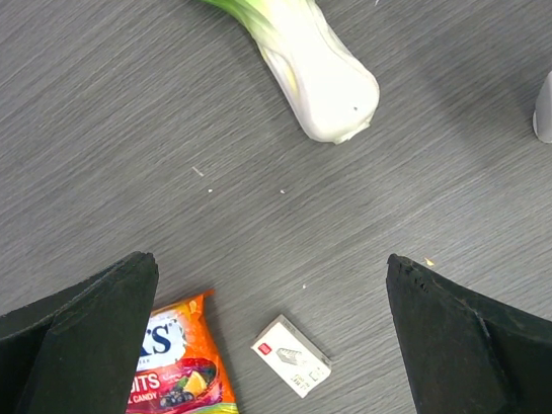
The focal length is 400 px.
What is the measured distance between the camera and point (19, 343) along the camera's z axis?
0.070m

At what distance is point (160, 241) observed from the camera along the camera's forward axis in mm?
314

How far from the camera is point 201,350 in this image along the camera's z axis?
0.287 m

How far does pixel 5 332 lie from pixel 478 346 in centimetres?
9.4

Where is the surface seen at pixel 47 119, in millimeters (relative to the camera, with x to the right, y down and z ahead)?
(-187, -71, 325)

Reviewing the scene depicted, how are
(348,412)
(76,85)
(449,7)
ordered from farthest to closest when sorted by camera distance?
(76,85) → (348,412) → (449,7)

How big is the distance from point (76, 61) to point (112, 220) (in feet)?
0.427

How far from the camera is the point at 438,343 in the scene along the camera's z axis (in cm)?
10.2

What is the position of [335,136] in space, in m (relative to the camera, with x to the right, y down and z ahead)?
(0.036, -0.043, 0.243)

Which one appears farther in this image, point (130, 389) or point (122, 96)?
point (122, 96)

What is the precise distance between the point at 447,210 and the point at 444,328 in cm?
19.8

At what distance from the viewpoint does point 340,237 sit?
29.1cm

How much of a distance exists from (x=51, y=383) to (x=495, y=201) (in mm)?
279

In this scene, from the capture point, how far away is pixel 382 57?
28.0 centimetres

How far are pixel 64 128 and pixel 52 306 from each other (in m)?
0.274

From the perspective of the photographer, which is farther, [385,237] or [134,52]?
[134,52]

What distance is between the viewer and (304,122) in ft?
0.813

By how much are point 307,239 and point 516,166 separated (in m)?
0.152

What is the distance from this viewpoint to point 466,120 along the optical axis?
27.3cm

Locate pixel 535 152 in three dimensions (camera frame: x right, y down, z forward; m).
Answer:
(0.176, -0.037, 0.267)

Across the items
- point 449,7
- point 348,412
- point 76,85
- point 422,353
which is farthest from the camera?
point 76,85

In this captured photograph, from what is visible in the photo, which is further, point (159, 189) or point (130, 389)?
point (159, 189)

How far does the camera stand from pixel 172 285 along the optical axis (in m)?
0.314
